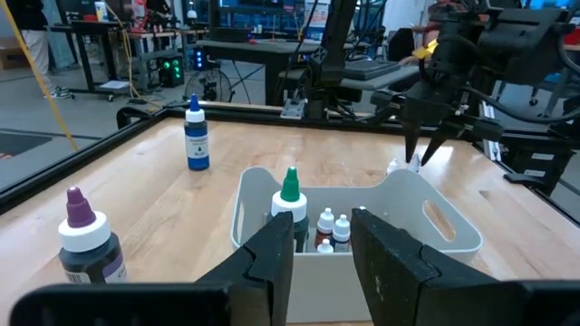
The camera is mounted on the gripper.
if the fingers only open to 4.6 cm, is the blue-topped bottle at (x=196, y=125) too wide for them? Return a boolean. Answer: false
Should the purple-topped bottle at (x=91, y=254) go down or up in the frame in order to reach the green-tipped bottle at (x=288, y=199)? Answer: up
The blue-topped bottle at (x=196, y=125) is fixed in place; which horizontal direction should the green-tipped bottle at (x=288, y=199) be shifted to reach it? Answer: left
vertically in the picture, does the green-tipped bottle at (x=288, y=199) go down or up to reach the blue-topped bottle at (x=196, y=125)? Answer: up
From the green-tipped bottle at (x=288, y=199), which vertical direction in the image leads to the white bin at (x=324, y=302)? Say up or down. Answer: down
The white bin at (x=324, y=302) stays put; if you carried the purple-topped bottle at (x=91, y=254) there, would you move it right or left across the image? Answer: right
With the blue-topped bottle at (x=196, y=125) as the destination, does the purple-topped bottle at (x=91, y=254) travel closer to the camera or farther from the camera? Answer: farther
